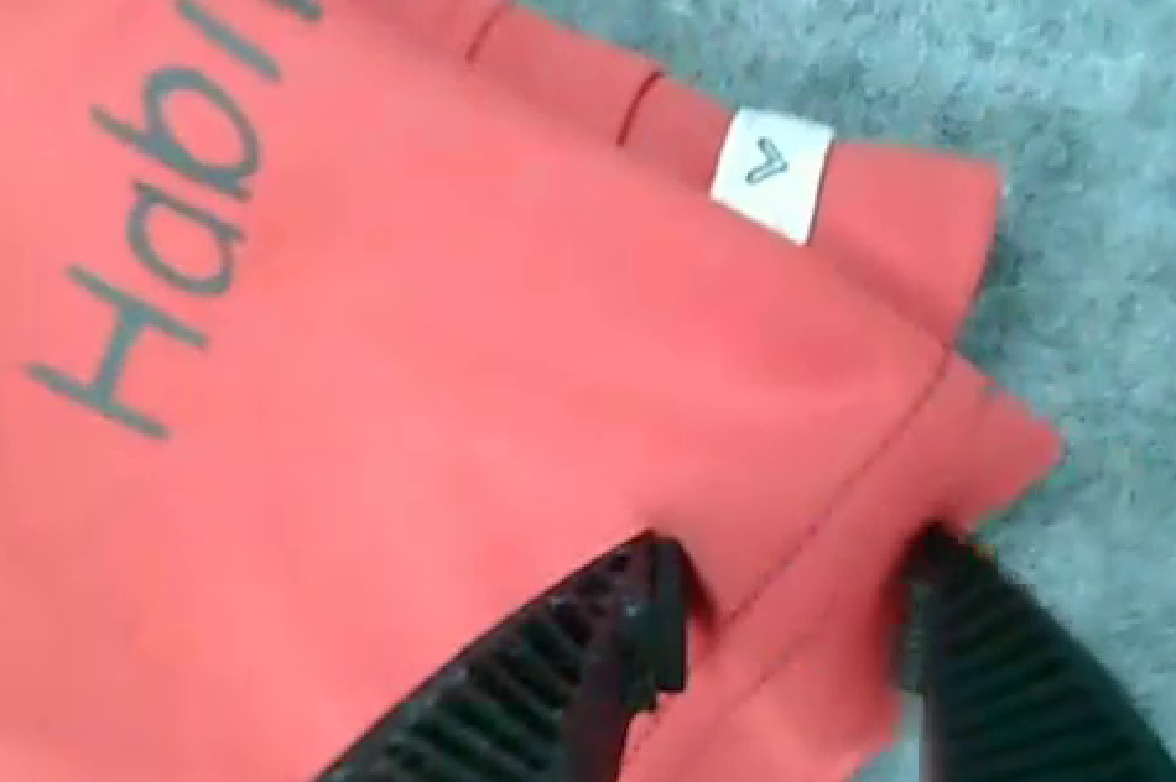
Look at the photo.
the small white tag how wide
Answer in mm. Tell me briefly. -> Roughly 12 millimetres.
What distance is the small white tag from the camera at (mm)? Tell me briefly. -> Around 124 millimetres.
